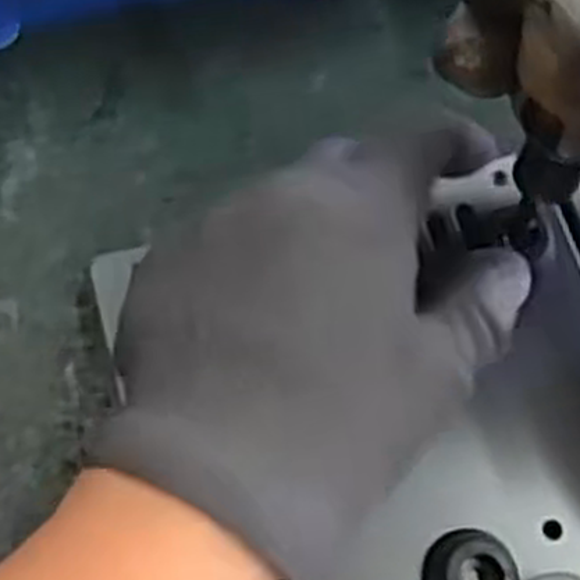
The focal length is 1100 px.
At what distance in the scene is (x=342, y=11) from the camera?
39.3cm

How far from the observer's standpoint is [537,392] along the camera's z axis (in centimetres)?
34.0

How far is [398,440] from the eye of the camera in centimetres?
28.2

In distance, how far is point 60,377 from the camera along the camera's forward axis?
347mm

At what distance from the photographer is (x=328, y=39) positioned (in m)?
0.39

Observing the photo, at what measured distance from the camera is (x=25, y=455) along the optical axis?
340 millimetres

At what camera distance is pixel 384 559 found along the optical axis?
1.045ft

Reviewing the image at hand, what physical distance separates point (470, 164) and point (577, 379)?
0.07 m

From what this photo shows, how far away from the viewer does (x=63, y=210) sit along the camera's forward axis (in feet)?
1.20

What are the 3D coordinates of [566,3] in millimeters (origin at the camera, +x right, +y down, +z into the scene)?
(52, -54, 205)

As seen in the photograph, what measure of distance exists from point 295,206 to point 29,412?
11.8 cm

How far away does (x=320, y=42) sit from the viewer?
1.276 ft

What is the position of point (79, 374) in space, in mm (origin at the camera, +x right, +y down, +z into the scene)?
(-66, 26, 347)

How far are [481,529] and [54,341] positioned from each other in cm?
14.1

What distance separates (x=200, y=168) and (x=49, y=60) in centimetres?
6.7

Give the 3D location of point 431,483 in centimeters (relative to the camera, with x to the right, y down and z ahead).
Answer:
(4.0, 5.4, 32.9)
